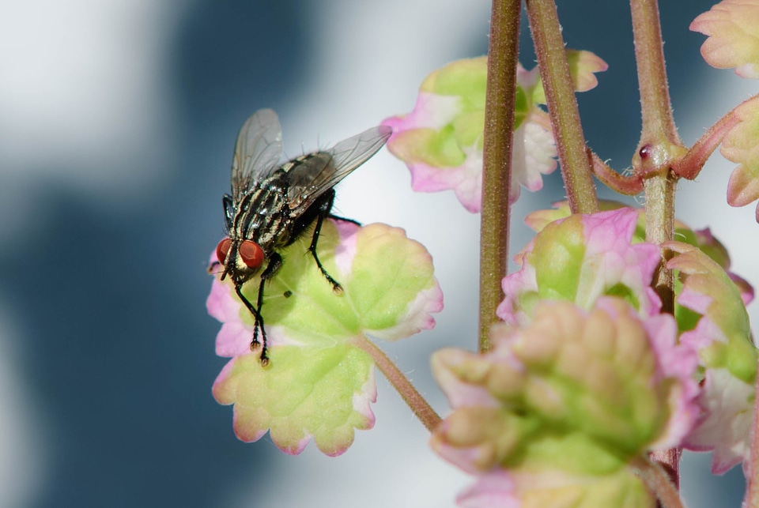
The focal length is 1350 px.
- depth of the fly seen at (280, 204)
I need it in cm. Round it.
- 8cm
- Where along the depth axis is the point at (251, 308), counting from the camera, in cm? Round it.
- 7cm
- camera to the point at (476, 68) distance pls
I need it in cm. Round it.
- 8cm
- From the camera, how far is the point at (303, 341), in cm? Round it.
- 7cm
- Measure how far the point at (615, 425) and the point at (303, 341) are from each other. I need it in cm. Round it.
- 2cm
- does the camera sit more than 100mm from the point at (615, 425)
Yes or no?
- No
